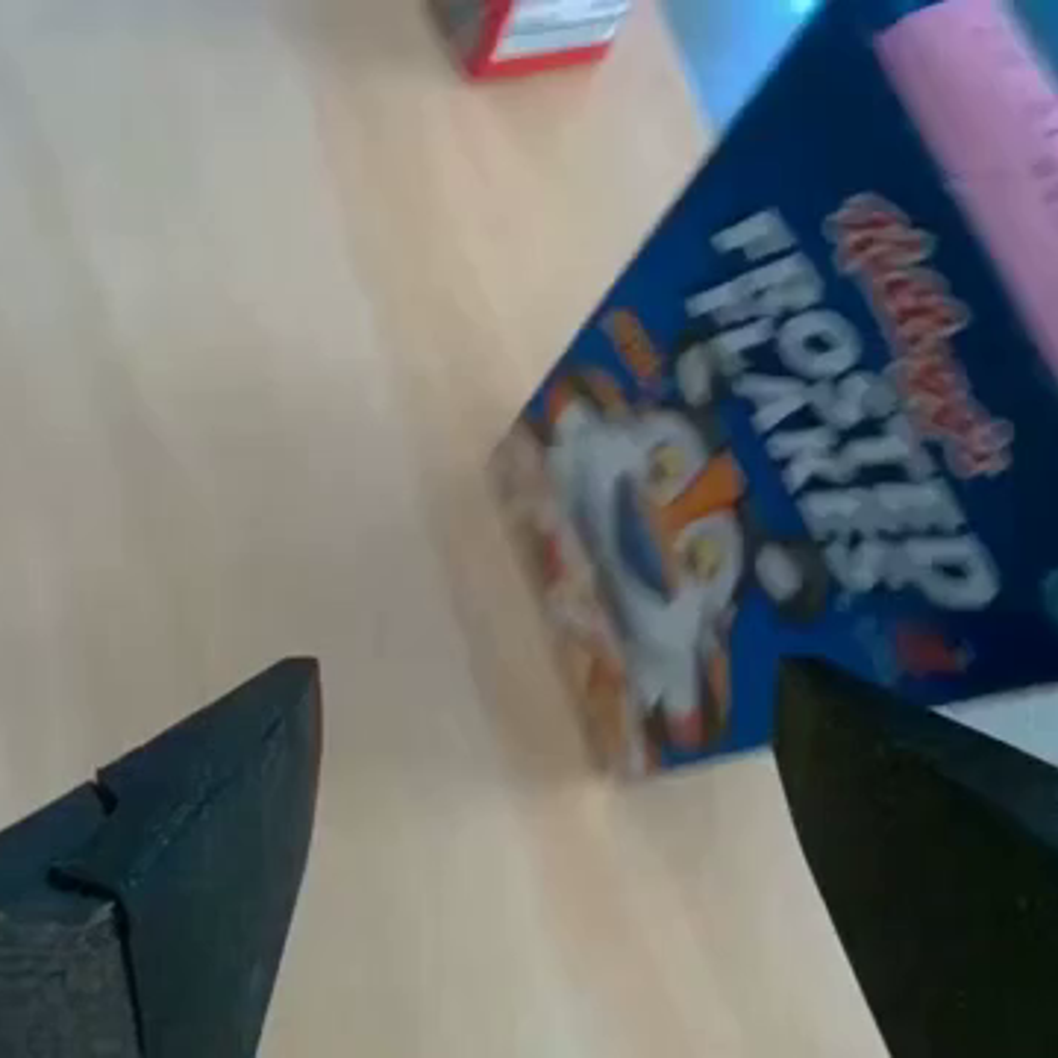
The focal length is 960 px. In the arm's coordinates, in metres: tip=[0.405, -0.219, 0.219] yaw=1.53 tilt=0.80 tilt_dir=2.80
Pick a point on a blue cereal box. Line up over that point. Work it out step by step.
Blue cereal box: at (950, 439)
Where the gripper would land: (410, 781)
Gap right in the picture ≈ 0.029 m
Gap up in the picture ≈ 0.019 m
Picture right, in the arm's axes = (cos(yaw), sin(yaw)) = (cos(1.53), sin(1.53)) = (0.041, 0.999)
Picture up, in the arm's axes = (-sin(yaw), cos(yaw)) = (-0.999, 0.041)
Move = gap right * picture right + gap up * picture up = 0.029 * (0.041, 0.999) + 0.019 * (-0.999, 0.041) = (-0.018, 0.030) m
Goal = tip + move = (0.405, -0.219) + (-0.018, 0.030) = (0.387, -0.189) m
Length of the move = sqrt((-0.018)^2 + 0.030^2) = 0.035 m
Lined up before the move (within 0.02 m)? 0.035 >= 0.02, so no
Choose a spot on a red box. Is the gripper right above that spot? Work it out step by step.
Red box: at (556, 42)
Where the gripper would land: (410, 781)
Gap right in the picture ≈ 0.028 m
Gap up in the picture ≈ 0.174 m
Picture right, in the arm's axes = (cos(yaw), sin(yaw)) = (cos(1.53), sin(1.53)) = (0.041, 0.999)
Picture up, in the arm's axes = (-sin(yaw), cos(yaw)) = (-0.999, 0.041)
Move = gap right * picture right + gap up * picture up = 0.028 * (0.041, 0.999) + 0.174 * (-0.999, 0.041) = (-0.173, 0.035) m
Goal = tip + move = (0.405, -0.219) + (-0.173, 0.035) = (0.232, -0.184) m
Length of the move = sqrt((-0.173)^2 + 0.035^2) = 0.177 m
Lined up (within 0.02 m)? 0.177 >= 0.02, so no
